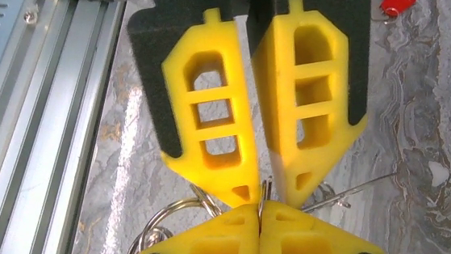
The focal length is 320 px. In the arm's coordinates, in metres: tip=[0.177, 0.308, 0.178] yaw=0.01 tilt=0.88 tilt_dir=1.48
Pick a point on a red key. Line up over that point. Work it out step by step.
Red key: at (398, 2)
Where the gripper would land: (234, 233)
Offset right in the image ≈ 0.170 m
Offset up in the image ≈ 0.223 m
Image right, in the arm's axes = (cos(yaw), sin(yaw)) = (cos(0.01), sin(0.01)) = (1.000, 0.010)
Image up, in the arm's axes = (-sin(yaw), cos(yaw)) = (-0.010, 1.000)
Move = offset right × image right + offset up × image up = 0.170 × (1.000, 0.010) + 0.223 × (-0.010, 1.000) = (0.168, 0.225) m
New position = tip + move = (0.177, 0.308) + (0.168, 0.225) = (0.345, 0.533) m
Length of the move = √(0.168² + 0.225²) = 0.281 m
Lined up before the move (within 0.02 m)? 0.281 ≥ 0.02, so no
